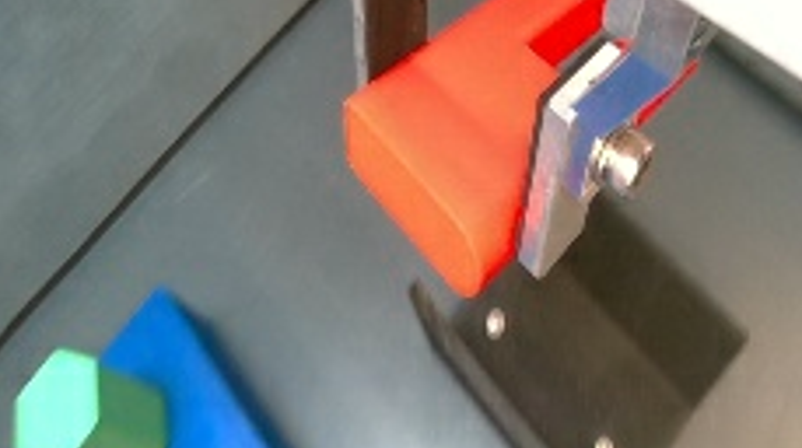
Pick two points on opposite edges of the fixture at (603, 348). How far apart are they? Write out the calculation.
Real size ≈ 11.1 cm
Endpoints: (500, 429), (691, 280)
Size in the image = √((691 − 500)² + (429 − 280)²) = 242 px
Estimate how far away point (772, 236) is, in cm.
30.4
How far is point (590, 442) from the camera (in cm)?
28.3
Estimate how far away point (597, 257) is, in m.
0.296
